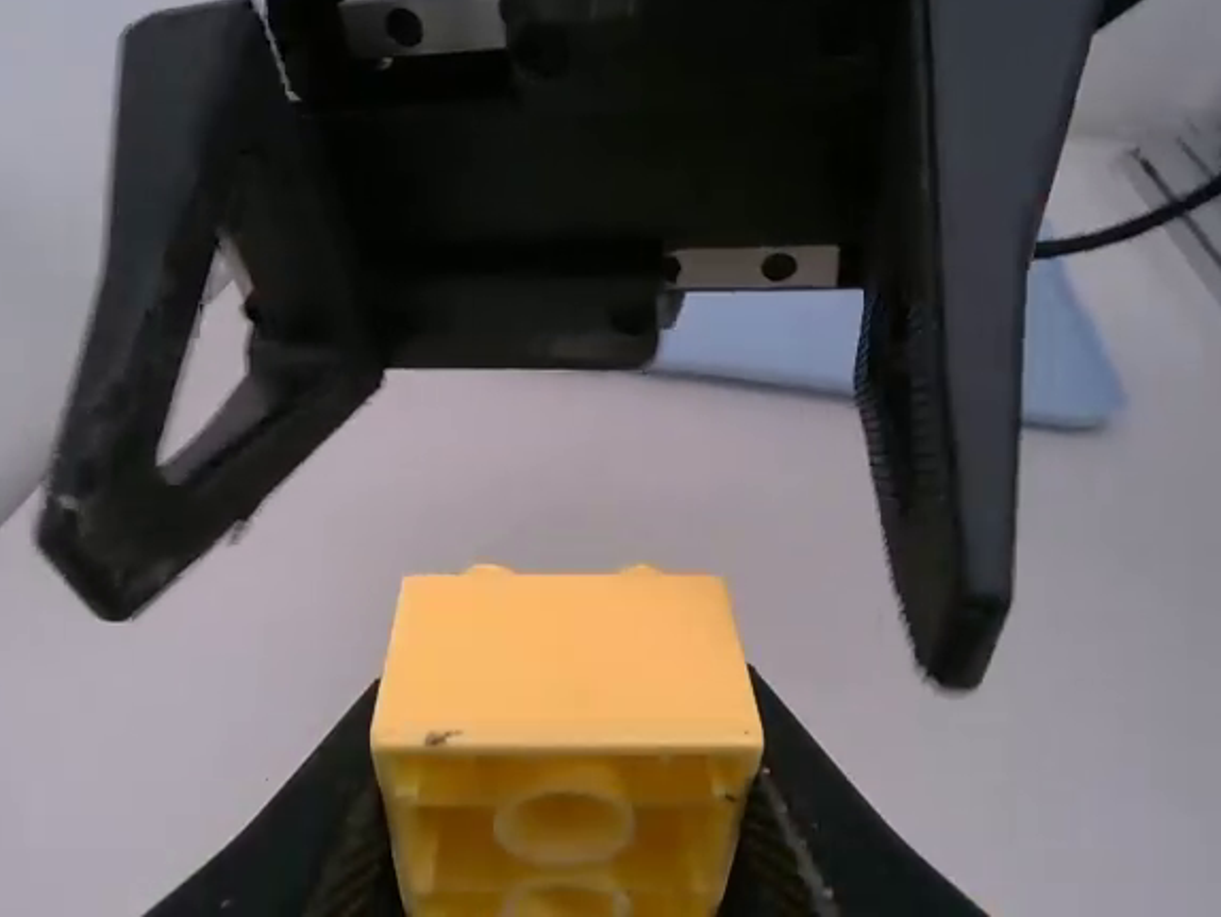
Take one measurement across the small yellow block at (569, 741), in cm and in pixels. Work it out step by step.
Real size ≈ 3.1 cm
Edge pixels: (373, 741), (760, 741)
Size in the image = 760 − 373 = 387 px
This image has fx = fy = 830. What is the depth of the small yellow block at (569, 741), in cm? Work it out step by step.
Distance from the camera = focal length × real size / size in the image = 830 × 3.1 / 387 = 6.6 cm
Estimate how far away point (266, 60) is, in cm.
11.3
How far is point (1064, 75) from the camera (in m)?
0.082
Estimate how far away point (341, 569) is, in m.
0.384
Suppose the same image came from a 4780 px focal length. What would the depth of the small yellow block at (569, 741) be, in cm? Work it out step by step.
Distance from the camera = focal length × real size / size in the image = 4780 × 3.1 / 387 = 38.3 cm
